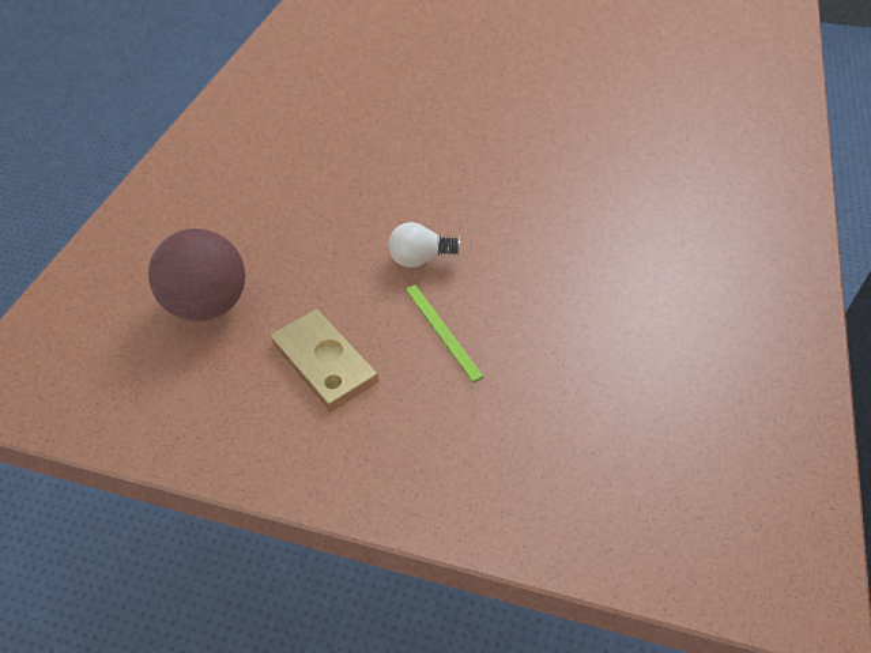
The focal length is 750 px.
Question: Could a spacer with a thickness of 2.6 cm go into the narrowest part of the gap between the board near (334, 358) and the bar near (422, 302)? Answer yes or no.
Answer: yes

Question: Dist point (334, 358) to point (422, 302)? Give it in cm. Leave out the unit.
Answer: 8.1

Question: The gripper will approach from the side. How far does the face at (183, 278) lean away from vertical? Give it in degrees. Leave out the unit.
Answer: 42

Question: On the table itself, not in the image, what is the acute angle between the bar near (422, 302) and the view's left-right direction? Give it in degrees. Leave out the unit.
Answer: 61

